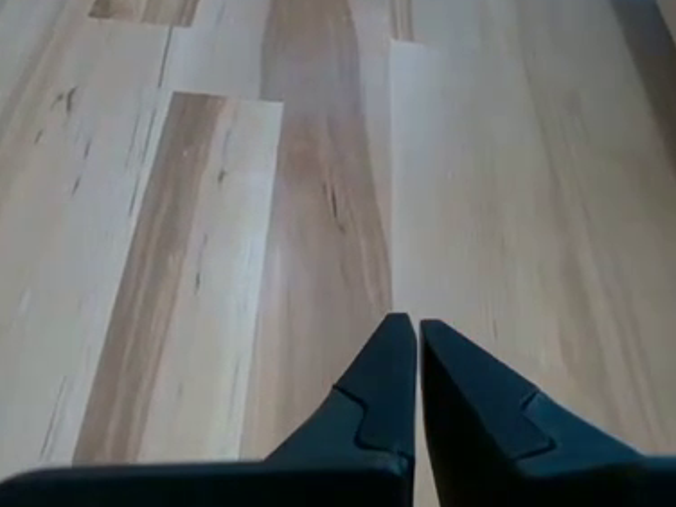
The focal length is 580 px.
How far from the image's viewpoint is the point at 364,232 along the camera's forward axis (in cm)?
20.9

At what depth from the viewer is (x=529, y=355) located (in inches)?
7.45

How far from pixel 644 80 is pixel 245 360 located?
0.23 metres

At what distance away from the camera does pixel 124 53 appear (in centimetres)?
24.7

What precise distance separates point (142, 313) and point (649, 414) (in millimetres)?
164

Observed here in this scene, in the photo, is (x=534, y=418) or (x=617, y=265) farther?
(x=617, y=265)

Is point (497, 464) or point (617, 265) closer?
point (497, 464)

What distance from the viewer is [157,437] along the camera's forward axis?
0.548 feet

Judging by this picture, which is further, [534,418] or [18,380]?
[18,380]

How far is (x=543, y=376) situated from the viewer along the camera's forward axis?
0.610ft

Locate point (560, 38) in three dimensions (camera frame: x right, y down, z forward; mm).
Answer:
(110, -107, 280)

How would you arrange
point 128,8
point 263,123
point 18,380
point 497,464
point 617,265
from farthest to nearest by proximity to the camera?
point 128,8, point 263,123, point 617,265, point 18,380, point 497,464

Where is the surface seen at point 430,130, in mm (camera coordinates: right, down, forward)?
(39, -51, 239)

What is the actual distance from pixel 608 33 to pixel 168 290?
248 mm

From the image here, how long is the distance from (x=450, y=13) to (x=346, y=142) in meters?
0.10

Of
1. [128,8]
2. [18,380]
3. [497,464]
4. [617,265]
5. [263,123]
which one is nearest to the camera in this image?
[497,464]

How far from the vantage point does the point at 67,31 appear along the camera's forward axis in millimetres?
250

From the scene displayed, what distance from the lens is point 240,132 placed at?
9.03 inches

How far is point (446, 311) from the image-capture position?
195mm

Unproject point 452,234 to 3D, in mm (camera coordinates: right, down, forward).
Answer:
(42, -7, 212)

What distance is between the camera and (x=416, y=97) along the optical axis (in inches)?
9.77

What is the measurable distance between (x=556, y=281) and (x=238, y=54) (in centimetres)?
16.2

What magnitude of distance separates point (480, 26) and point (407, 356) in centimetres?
24.0
